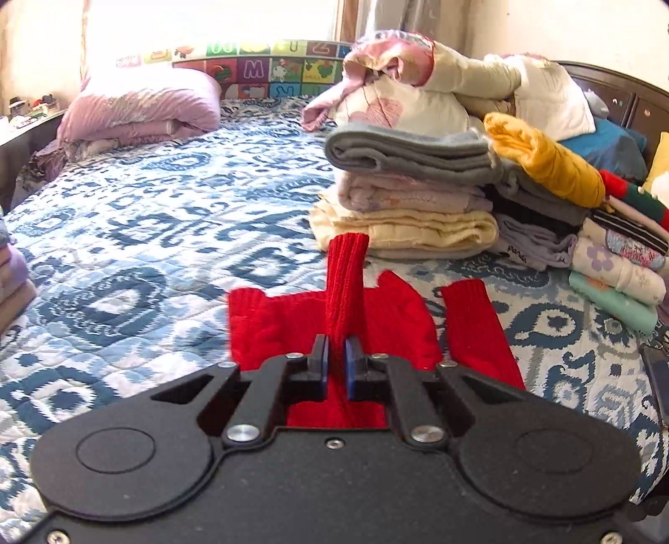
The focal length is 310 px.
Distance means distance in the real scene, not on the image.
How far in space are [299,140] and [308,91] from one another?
74.3 centimetres

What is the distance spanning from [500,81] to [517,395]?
3.149 ft

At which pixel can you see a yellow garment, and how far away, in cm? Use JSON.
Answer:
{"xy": [543, 159], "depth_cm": 33.4}

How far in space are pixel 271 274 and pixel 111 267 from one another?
0.248m

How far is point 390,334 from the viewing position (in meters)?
0.301

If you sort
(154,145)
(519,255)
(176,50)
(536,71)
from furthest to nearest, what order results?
(176,50) → (154,145) → (536,71) → (519,255)

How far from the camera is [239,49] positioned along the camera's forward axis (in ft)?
4.032

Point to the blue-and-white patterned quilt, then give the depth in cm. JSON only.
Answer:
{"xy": [146, 217], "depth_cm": 49.4}

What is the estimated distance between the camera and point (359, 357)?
0.363ft

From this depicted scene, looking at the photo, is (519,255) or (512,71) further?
(512,71)

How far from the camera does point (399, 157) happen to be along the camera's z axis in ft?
1.217

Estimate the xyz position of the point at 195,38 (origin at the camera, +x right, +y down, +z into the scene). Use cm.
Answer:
(-73.1, -119.4, 115.7)

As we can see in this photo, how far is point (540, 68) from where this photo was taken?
0.702 meters

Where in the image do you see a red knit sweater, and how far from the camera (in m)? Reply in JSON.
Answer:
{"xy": [289, 322], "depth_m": 0.304}

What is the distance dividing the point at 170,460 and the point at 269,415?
0.087 feet

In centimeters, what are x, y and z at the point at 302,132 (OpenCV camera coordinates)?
(-12.7, -51.1, 108.9)

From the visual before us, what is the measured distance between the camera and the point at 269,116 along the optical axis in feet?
4.323

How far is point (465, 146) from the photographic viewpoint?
36.8cm

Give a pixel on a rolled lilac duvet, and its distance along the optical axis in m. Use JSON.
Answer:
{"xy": [138, 113], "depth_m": 0.831}

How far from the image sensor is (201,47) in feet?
3.812

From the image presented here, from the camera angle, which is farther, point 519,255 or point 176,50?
point 176,50
